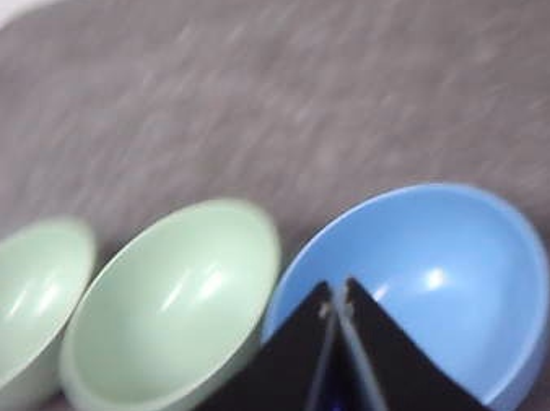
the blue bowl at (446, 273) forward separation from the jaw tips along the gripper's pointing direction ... 21.5 cm.
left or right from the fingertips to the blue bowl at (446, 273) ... Right.
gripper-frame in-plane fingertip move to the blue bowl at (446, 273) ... 5.6 cm right, 12.0 cm down.
